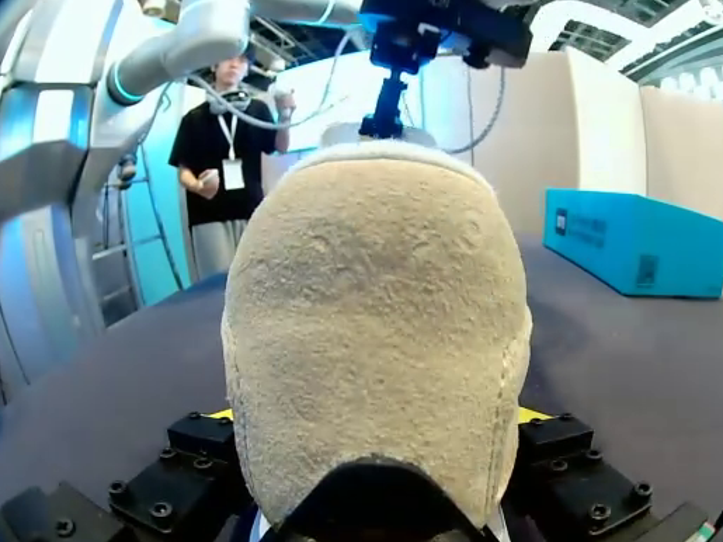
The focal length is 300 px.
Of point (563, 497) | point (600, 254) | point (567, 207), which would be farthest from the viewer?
point (567, 207)

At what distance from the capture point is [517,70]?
1.341 meters

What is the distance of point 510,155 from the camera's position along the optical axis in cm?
154.8

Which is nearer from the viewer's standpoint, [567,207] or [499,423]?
[499,423]

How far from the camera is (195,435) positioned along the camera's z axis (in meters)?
0.068

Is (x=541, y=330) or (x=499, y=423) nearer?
(x=499, y=423)

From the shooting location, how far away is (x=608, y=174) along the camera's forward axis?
1.240m

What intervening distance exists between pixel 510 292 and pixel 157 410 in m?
0.209

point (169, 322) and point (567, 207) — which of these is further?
point (567, 207)

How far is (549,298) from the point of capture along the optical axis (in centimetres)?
30.0

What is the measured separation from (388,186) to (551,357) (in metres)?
0.206

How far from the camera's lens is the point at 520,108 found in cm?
141.4

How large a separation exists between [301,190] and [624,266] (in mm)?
435

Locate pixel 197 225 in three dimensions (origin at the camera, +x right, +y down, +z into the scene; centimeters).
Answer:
(-70.7, -20.5, 112.4)

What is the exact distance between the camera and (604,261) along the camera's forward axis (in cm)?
34.2

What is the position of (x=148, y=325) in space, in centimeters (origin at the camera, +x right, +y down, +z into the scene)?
(-25.1, 5.7, 27.6)

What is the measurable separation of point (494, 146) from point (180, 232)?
97.95 inches

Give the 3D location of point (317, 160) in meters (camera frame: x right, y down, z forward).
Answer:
(-0.010, -0.026, 0.066)

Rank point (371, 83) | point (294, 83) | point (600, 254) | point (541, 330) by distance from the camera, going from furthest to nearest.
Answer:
1. point (294, 83)
2. point (371, 83)
3. point (600, 254)
4. point (541, 330)

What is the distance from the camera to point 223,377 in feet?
0.618

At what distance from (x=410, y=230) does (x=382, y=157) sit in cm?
1.9

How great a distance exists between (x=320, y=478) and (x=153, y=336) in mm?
289

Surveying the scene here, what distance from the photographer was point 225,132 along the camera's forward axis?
104.2 cm
